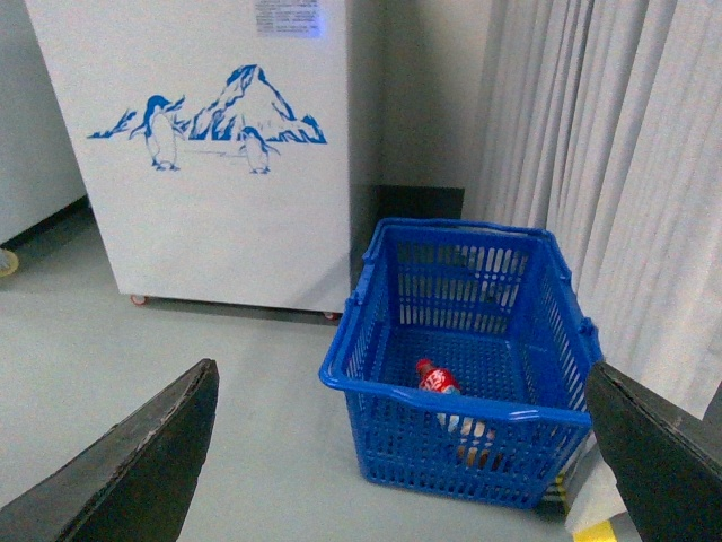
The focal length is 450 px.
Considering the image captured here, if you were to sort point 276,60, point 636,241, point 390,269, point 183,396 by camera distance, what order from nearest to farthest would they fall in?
1. point 183,396
2. point 636,241
3. point 276,60
4. point 390,269

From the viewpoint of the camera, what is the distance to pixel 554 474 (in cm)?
54.3

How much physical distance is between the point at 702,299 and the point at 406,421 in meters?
0.339

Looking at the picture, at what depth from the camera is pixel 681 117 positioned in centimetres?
41.8

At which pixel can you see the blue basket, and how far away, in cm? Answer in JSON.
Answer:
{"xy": [406, 446], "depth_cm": 59.1}

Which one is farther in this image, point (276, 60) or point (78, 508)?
point (276, 60)

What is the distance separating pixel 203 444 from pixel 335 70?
2.235 ft

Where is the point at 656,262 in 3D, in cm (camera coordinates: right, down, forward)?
(30.1, -1.4, 45.6)

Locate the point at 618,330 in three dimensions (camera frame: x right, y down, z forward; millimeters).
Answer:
(306, 64, 530)

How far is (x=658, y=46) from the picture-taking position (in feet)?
1.468

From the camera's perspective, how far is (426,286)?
87.3cm

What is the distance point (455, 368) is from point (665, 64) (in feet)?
1.831

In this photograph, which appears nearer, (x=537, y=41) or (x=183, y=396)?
(x=183, y=396)

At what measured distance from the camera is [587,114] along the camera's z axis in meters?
0.584

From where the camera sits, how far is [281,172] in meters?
0.766

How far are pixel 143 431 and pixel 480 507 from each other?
26.66 inches

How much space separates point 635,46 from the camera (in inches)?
18.86

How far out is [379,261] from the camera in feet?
2.506

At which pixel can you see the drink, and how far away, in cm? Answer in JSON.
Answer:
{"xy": [437, 381], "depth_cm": 73.3}
